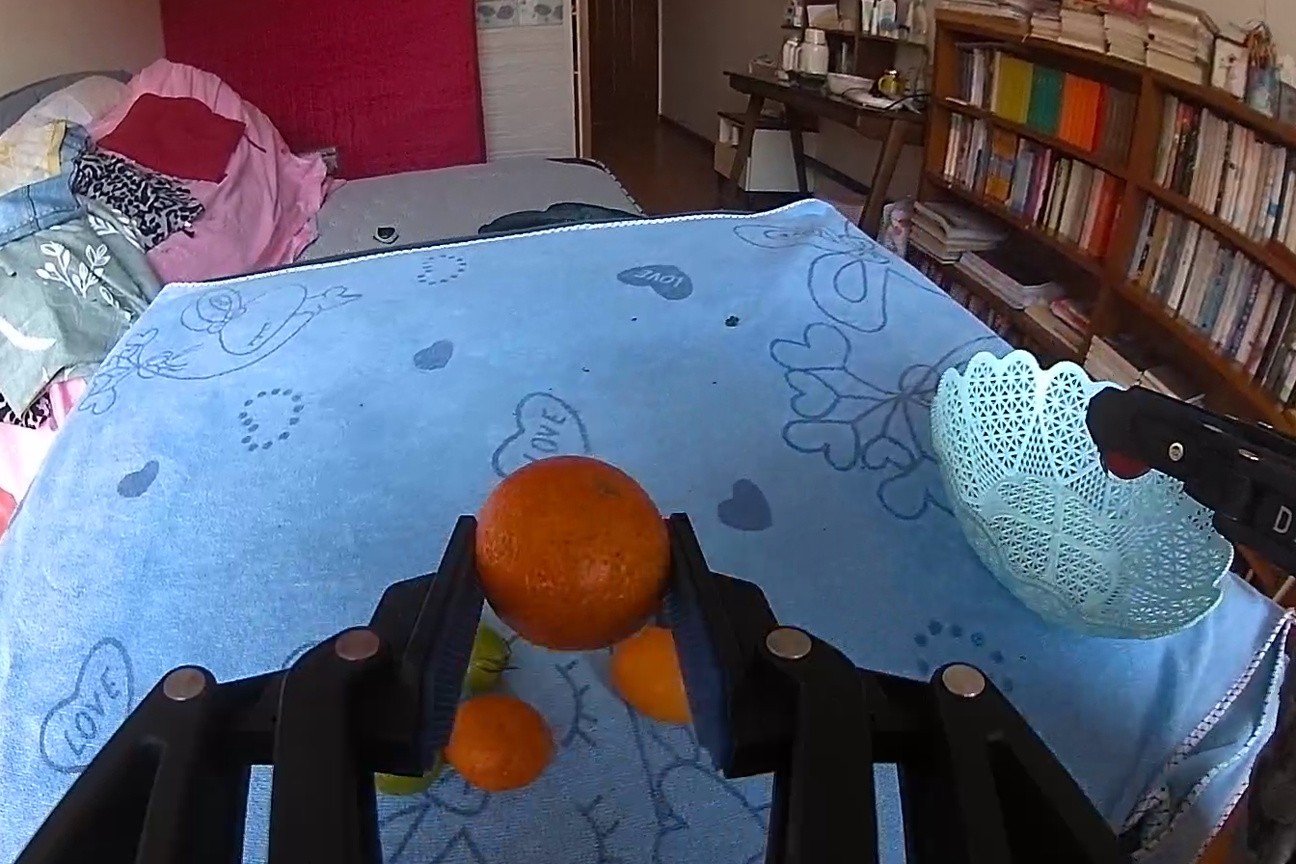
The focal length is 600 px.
Pushing the blue towel near x=281, y=445 leftward: does that bring it nearer the image centre? no
If the pale lattice basket near x=1010, y=468 were pushed a little toward the left edge of the frame, would it get farther from the centre? no
Would the green tomato near x=490, y=651 lead if the green tomato near x=490, y=651 and the orange near x=570, y=537 got reeled in toward the camera together? no
With the least rotation, the arm should get the pale lattice basket near x=1010, y=468 off the edge of the image. Should the camera yaw left or right? left
Suppose I mirror this picture across its vertical axis. Would the blue towel near x=281, y=445 then appear on the left or right? right
